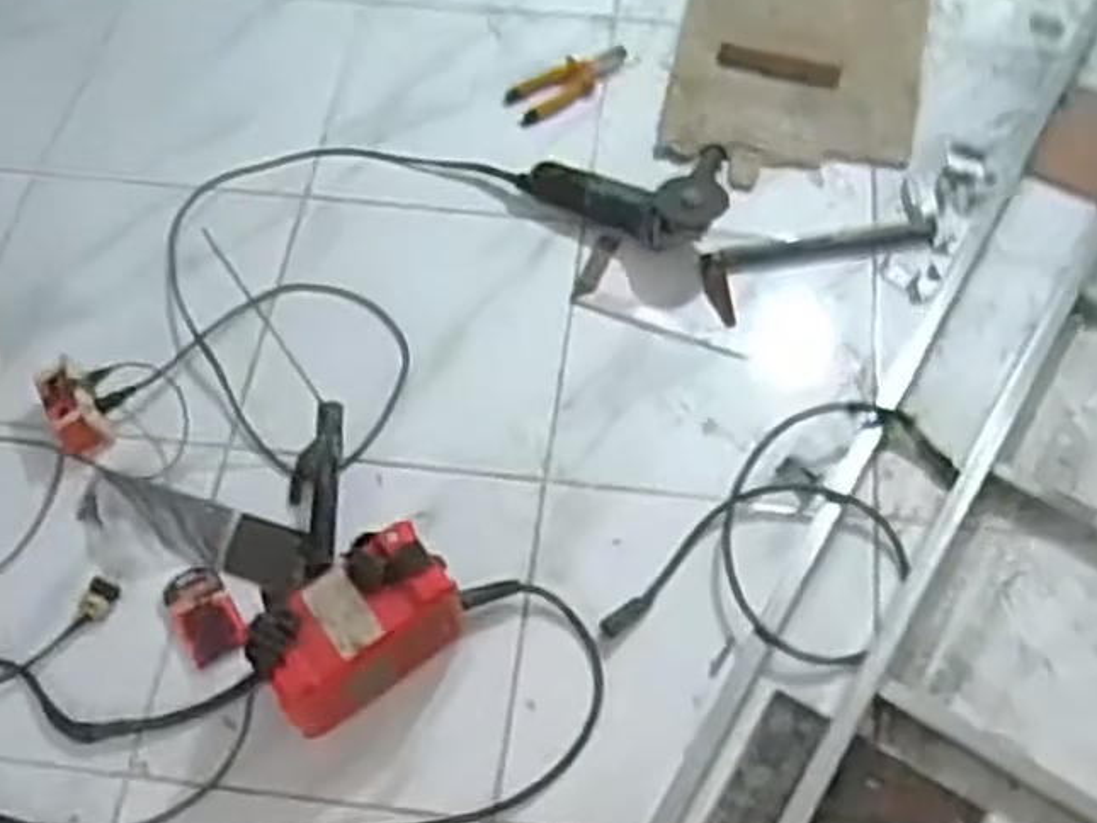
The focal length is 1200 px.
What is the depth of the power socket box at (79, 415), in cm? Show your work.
Edge pixels: (47, 369), (97, 458)
True size across the view ≈ 12.8 cm
Size in pixels = √((97 - 47)² + (458 - 369)²) = 102 px
Depth = focal length × true size / size in pixels = 1200 × 12.8 / 102 = 150.6 cm
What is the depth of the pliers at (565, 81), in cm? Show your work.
Edge pixels: (503, 105), (622, 45)
True size across the view ≈ 20.5 cm
Size in pixels = √((622 - 503)² + (105 - 45)²) = 133 px
Depth = focal length × true size / size in pixels = 1200 × 20.5 / 133 = 185.0 cm
